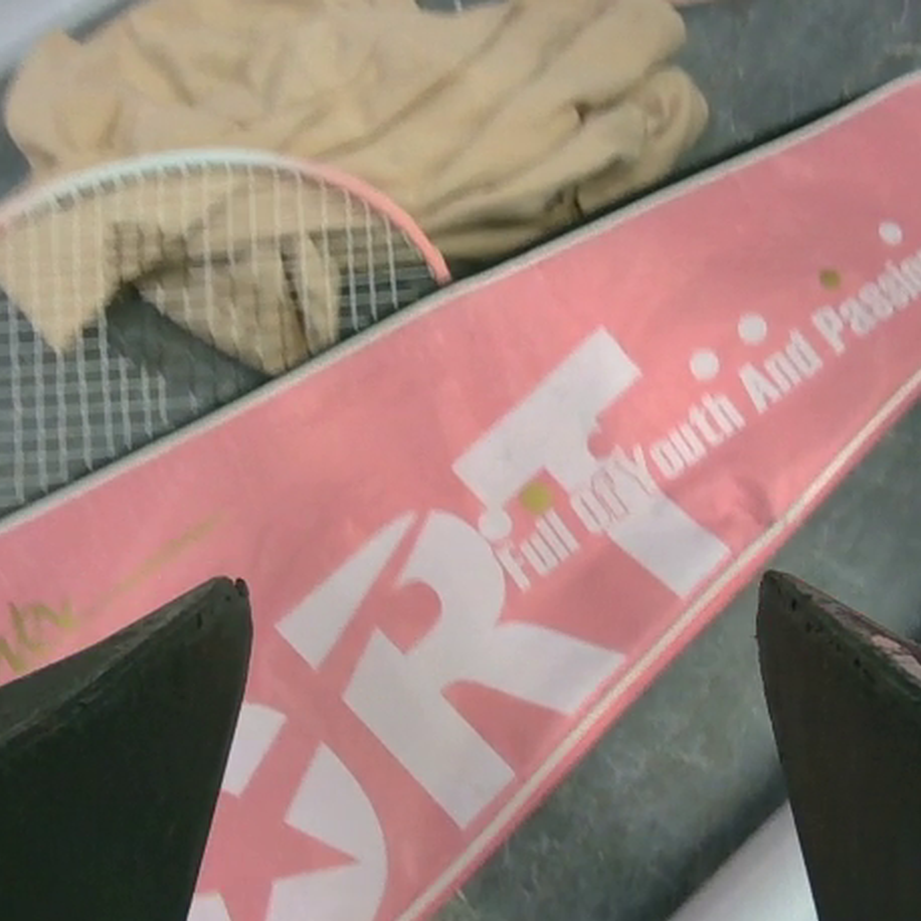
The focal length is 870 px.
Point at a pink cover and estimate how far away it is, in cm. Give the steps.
Location: (495, 501)
Opposite edges: (312, 365), (534, 802)
Span in the image = sqrt((534 - 312)^2 + (802 - 365)^2) = 490 px
True span ≈ 18.4 cm
Depth = focal length * true span / span in the image = 870 * 18.4 / 490 = 32.7 cm
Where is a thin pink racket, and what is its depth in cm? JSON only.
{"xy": [181, 270], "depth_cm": 36.0}
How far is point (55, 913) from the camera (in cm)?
8.5
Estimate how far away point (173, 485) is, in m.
0.331
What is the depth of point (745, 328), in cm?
34.8
